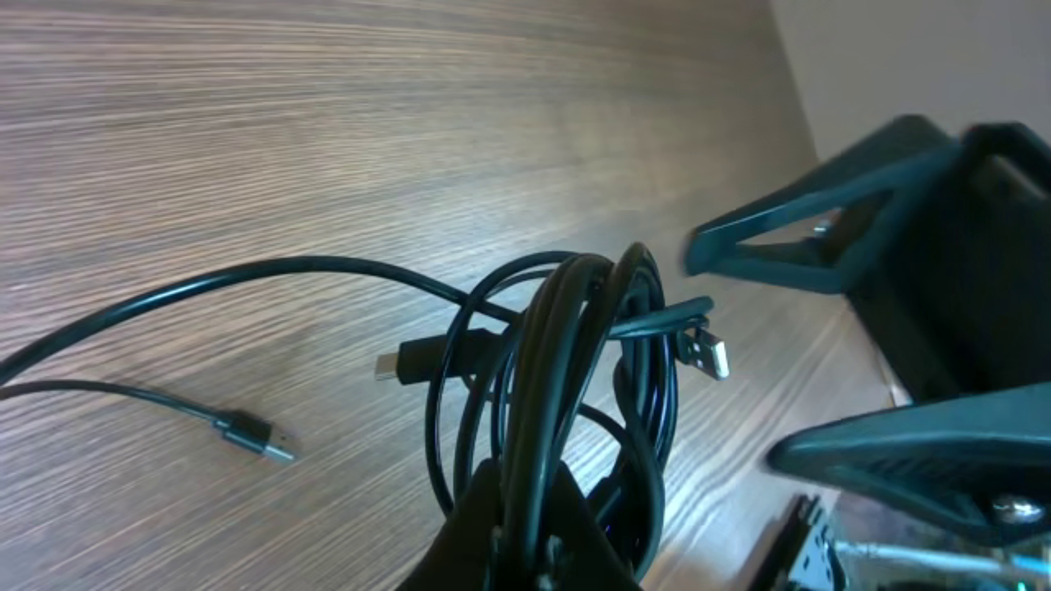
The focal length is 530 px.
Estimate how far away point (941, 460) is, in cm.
12.4
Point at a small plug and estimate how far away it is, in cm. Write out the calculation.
Position in the image: (250, 432)
Opposite edges: (219, 419), (290, 449)
Span in pixels = √((290 - 219)² + (449 - 419)²) = 77 px
Real span ≈ 3.2 cm
Distance from the camera = focal length × real span / span in pixels = 530 × 3.2 / 77 = 22.0 cm
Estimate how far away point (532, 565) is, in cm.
6.8
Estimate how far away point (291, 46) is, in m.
0.272
